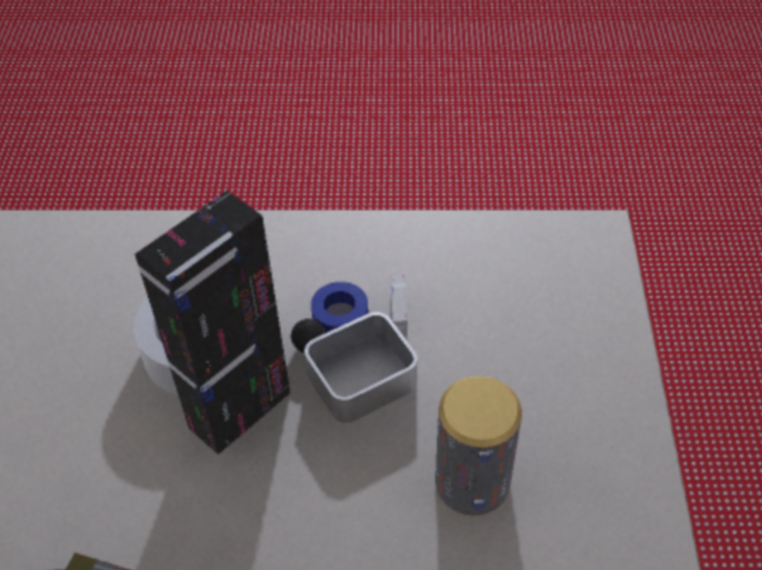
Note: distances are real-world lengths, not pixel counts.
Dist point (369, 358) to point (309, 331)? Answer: 0.064 m.
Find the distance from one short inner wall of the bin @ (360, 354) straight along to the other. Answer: 0.083 m.
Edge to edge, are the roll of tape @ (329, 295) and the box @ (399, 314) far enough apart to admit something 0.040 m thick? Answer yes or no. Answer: No.
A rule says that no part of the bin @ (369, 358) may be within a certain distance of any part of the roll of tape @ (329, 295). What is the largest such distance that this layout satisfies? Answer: 0.012 m.
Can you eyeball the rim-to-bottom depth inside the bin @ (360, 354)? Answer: 0.036 m.
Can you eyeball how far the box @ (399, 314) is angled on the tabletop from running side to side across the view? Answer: 88°.
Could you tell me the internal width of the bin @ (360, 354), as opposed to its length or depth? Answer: 0.070 m.
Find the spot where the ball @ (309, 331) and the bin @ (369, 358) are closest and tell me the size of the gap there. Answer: 0.005 m.
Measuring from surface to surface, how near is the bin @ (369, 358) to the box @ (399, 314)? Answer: 0.006 m.
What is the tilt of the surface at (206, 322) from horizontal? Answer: 90°.
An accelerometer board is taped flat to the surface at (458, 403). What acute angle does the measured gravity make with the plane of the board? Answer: 90°.
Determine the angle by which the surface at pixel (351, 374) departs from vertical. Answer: 90°.
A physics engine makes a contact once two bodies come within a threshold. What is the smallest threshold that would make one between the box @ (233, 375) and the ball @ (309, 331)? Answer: 0.034 m.
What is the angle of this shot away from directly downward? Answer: 40°.
